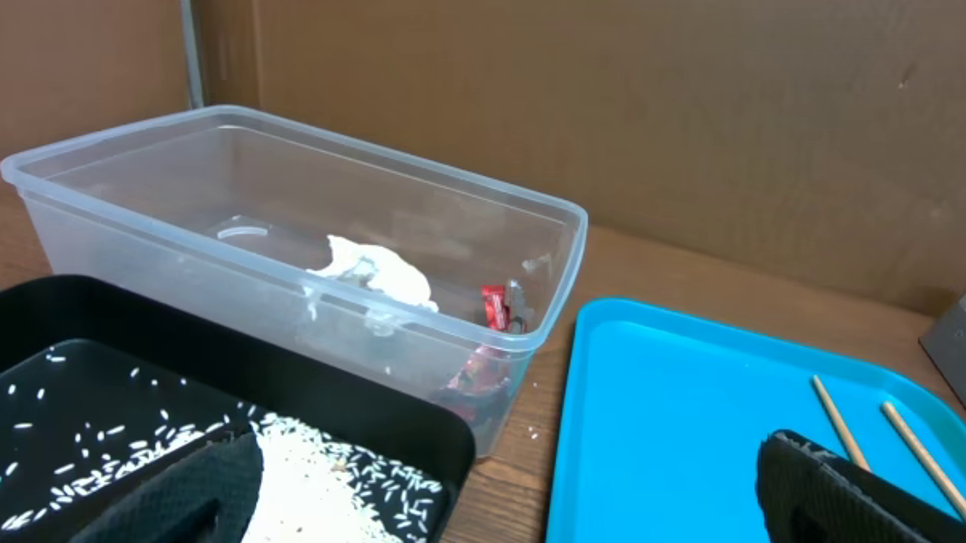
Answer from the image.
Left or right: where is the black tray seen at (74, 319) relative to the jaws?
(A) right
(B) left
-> (B) left
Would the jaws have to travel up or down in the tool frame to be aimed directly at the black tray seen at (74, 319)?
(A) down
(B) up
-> (A) down
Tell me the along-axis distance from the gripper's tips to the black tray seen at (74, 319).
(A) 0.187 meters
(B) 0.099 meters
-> (A) 0.187 meters
